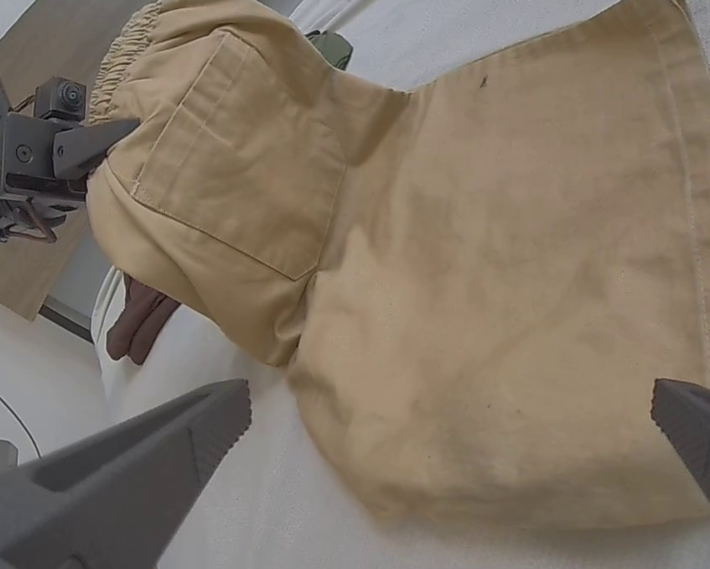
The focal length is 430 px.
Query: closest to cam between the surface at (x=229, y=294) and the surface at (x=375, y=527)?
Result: surface at (x=375, y=527)
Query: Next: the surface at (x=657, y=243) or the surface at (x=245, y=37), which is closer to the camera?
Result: surface at (x=657, y=243)
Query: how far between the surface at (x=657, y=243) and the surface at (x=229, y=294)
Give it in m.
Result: 0.220
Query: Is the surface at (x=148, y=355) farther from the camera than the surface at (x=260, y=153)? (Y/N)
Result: Y
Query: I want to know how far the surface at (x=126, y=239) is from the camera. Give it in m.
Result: 0.235
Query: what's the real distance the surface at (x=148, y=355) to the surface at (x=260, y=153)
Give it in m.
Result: 0.373
